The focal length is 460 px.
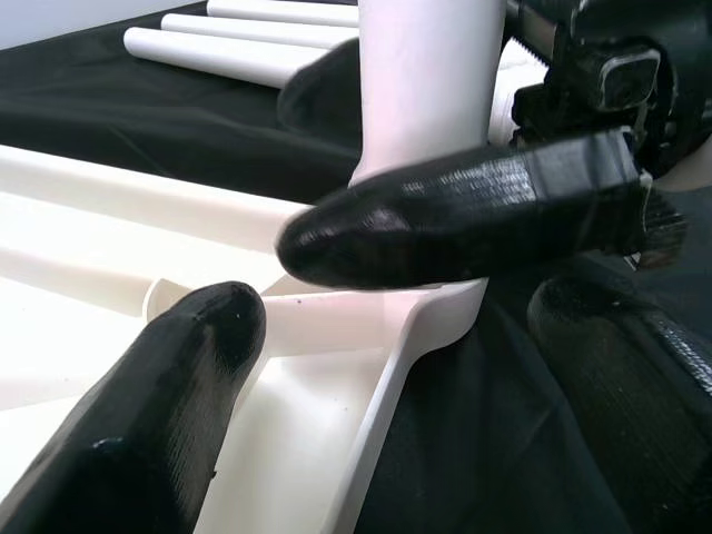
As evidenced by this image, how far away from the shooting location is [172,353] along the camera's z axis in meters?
0.066

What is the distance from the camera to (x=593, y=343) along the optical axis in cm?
7.5

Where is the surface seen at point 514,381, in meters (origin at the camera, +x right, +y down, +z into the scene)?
(0.057, 0.042, 0.166)

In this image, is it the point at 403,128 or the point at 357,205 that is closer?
the point at 357,205

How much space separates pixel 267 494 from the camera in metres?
0.125

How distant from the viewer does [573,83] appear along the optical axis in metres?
0.090

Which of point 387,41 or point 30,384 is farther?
point 30,384

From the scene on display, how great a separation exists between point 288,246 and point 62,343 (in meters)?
0.139

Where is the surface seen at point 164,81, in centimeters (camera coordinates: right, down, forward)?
(-15.1, -14.3, 34.4)

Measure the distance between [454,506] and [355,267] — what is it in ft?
0.322

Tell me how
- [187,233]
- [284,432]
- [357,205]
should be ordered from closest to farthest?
[357,205]
[284,432]
[187,233]

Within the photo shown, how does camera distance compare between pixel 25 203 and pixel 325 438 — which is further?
pixel 25 203

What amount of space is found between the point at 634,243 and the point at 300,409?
10.6 cm

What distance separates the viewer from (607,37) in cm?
8.2

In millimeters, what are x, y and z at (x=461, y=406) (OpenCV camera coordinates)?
(36, 50, 161)

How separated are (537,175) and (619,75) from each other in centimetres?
3.2

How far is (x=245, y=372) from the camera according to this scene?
9.3 centimetres

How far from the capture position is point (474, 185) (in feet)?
0.228

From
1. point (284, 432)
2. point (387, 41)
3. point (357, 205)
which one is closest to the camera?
point (357, 205)

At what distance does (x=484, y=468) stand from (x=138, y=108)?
1.021ft

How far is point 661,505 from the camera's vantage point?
62 mm

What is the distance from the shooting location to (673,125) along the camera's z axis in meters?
0.085
